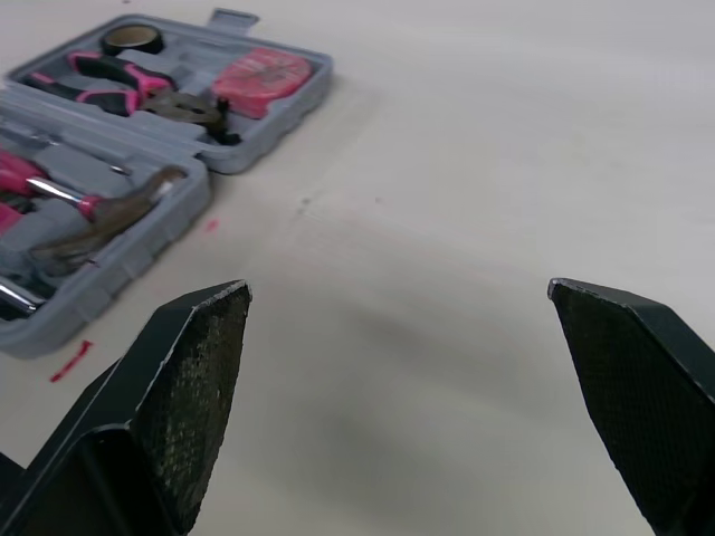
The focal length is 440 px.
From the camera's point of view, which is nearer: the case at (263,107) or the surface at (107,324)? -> surface at (107,324)
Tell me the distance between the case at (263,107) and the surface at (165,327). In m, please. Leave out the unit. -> 0.224
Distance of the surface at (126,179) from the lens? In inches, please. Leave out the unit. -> 8.8
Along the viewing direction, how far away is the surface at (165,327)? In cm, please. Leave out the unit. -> 6.8
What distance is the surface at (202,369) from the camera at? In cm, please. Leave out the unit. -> 7.3
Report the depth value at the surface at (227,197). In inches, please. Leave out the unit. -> 9.0
